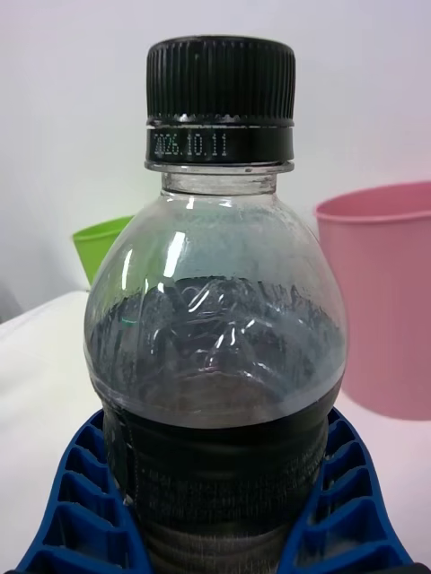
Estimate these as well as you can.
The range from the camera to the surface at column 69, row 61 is 26.6 inches.
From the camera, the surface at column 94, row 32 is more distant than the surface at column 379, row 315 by 10.7 inches.
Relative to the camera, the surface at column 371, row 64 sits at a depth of 15.7 inches.
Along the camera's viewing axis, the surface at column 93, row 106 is 27.0 inches out.
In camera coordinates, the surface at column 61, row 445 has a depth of 17.8 inches.
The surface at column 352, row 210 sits 17.0 inches from the camera.
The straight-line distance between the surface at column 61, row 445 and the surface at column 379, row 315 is 16.3 inches.
